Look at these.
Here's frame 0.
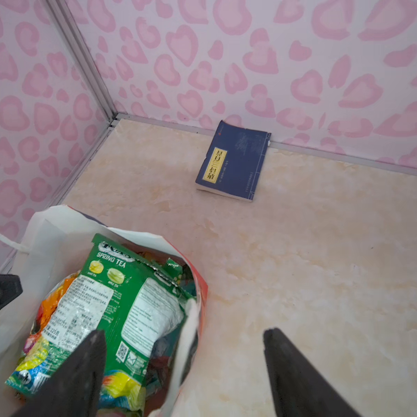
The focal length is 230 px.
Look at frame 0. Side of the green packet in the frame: left.
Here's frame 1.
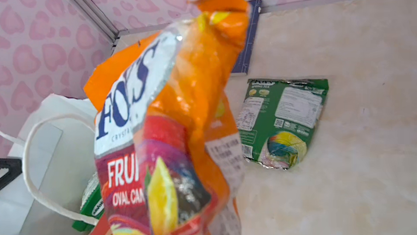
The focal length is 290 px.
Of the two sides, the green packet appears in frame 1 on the right.
